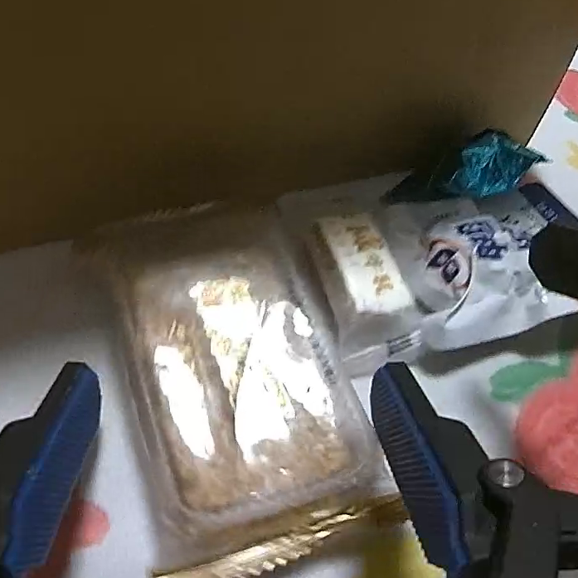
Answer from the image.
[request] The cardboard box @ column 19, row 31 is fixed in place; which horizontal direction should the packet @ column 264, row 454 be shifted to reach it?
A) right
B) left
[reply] B) left
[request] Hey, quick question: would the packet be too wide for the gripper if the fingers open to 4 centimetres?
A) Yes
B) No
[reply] A) Yes
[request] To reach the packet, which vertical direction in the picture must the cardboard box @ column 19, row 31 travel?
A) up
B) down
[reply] B) down
